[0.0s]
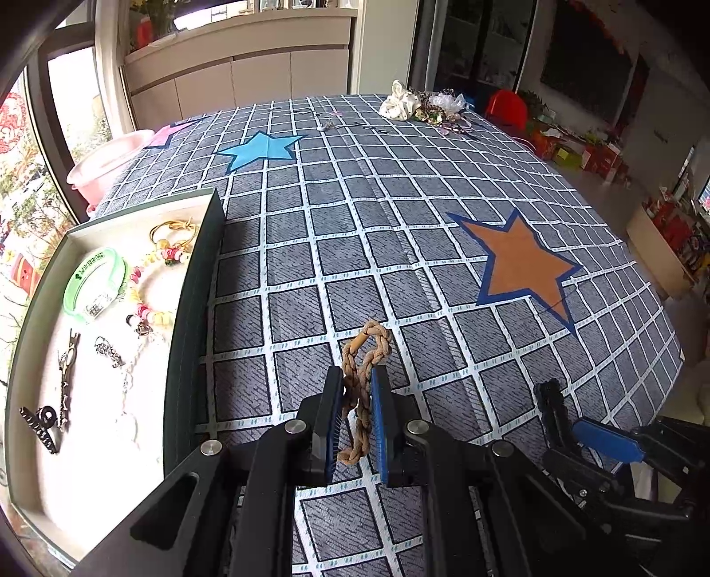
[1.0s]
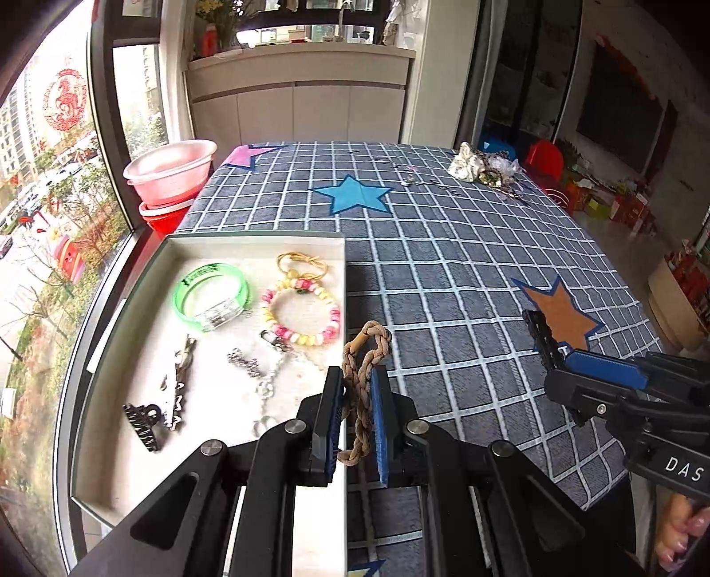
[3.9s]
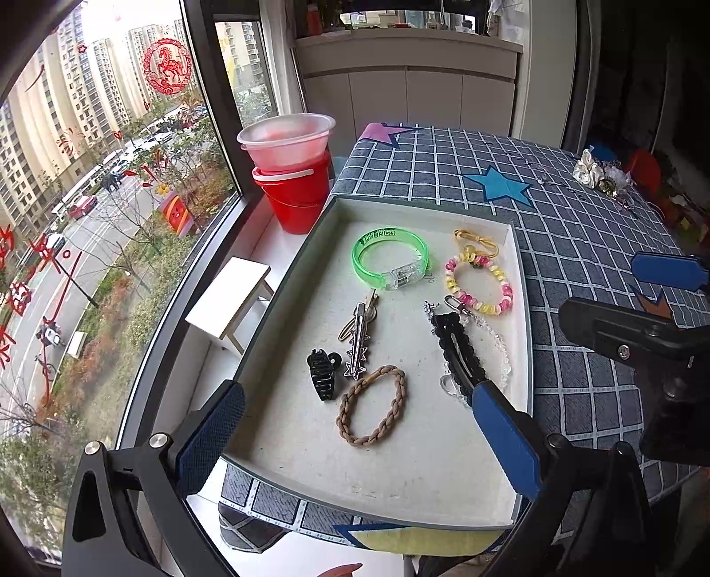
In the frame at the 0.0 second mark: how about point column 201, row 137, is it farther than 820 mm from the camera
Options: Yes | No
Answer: No
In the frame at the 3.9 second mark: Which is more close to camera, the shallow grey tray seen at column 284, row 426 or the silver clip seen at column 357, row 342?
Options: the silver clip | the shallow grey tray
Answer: the shallow grey tray
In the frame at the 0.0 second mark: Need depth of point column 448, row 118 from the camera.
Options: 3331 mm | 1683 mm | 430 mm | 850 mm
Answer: 430 mm
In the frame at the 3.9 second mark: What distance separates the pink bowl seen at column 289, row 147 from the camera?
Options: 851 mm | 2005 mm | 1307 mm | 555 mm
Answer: 851 mm
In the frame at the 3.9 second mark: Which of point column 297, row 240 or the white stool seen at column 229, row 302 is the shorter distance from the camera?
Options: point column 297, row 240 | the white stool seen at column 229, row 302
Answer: the white stool seen at column 229, row 302
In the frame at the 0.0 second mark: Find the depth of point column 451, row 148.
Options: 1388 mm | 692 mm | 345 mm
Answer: 345 mm
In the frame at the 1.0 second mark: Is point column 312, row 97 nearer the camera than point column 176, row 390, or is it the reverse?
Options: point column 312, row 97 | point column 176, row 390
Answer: point column 176, row 390
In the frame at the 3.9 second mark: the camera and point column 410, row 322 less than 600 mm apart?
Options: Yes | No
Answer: Yes
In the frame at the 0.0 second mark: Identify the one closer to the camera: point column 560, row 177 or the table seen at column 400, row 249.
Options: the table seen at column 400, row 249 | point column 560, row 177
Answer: the table seen at column 400, row 249
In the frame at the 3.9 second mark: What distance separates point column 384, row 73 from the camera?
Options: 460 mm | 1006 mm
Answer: 1006 mm
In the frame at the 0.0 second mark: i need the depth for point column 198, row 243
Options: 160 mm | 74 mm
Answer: 160 mm
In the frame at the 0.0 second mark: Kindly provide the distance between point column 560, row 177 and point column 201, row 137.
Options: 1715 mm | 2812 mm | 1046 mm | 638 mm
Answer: 638 mm
